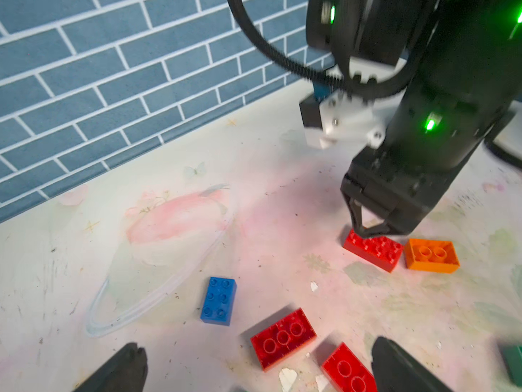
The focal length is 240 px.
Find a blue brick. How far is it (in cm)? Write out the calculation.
Pixel: (219, 300)
Endpoints: (204, 298), (233, 303)
Apparent span = √((233 - 204)² + (303 - 298)²) = 29 px
Actual span ≈ 3.5 cm
Distance = focal length · actual span / apparent span = 240 · 3.5 / 29 = 29.0 cm
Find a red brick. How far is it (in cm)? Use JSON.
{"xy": [372, 248], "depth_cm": 30.0}
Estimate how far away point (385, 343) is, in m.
0.084
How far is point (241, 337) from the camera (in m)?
0.278
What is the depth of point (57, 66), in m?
0.366
